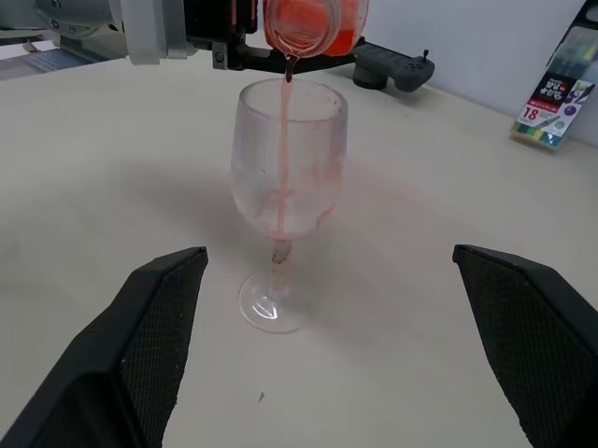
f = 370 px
Which has the larger distance to the camera, the point at column 296, row 168 or the point at column 130, row 432? Answer in JSON.

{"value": "point at column 296, row 168"}

For this photo, is the point at column 136, row 300 or the drink at column 283, row 139 closer to the camera? Answer in JSON.

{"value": "point at column 136, row 300"}

Could you estimate how far the point at column 266, row 120 is from the camera? In cm, please. Answer in JSON.

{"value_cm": 19.3}

Estimate depth: the point at column 274, row 36. In cm, please. Answer in JSON.

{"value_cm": 21.2}

Which is closer to where the photo was taken from, the point at column 286, row 107 or the point at column 594, row 118? Answer in JSON.

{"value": "point at column 286, row 107"}

